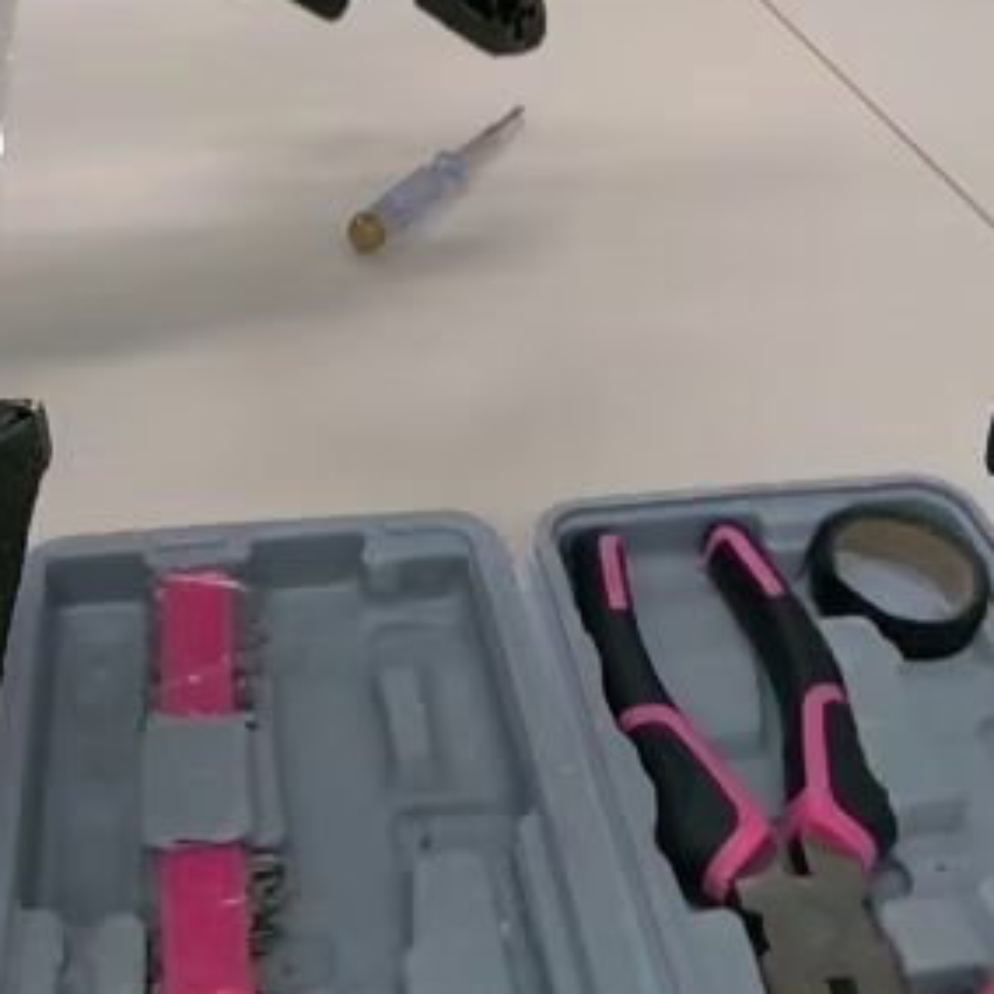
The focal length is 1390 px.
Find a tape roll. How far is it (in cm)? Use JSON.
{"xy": [869, 537], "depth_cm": 35.0}
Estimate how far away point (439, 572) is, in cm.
34.0
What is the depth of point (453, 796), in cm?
29.2
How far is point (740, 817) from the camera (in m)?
0.276
